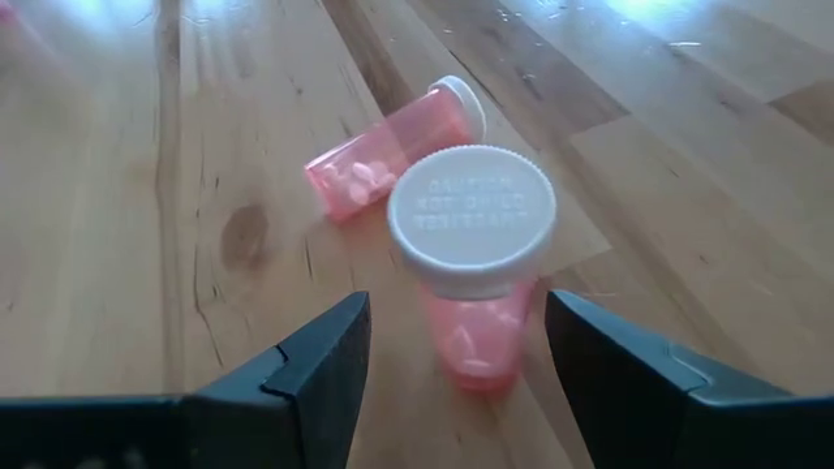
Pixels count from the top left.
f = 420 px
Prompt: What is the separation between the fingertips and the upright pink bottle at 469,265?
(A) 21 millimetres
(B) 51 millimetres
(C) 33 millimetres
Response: B

